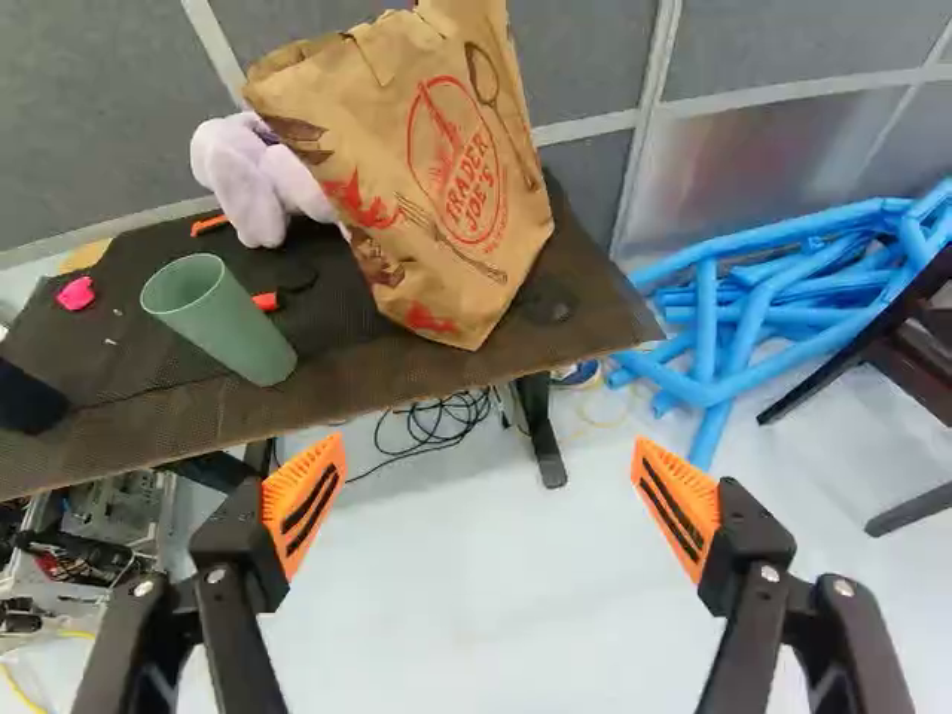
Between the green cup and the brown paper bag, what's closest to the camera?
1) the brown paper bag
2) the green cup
1)
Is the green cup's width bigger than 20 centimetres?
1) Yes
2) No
2)
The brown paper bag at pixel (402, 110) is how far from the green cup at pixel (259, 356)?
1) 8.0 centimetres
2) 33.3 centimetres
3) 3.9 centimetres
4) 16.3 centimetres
2)
